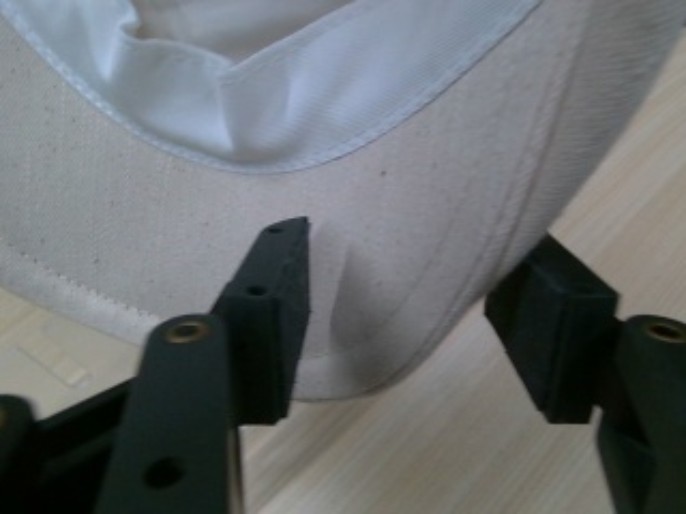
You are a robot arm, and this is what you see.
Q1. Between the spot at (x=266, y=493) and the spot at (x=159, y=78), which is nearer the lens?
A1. the spot at (x=159, y=78)

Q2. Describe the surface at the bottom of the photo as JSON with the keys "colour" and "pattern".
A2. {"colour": "light beige", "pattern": "wood grain"}

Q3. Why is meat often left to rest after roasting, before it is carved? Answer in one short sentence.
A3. Resting helps the meat hold on to its juices when it is cut.

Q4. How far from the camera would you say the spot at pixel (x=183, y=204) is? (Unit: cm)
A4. 16.6cm

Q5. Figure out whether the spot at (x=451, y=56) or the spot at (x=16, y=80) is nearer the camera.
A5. the spot at (x=451, y=56)

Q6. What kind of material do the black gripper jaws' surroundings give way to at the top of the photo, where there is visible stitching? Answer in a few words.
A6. Woven fabric

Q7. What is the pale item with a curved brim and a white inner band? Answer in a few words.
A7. A hat or cap

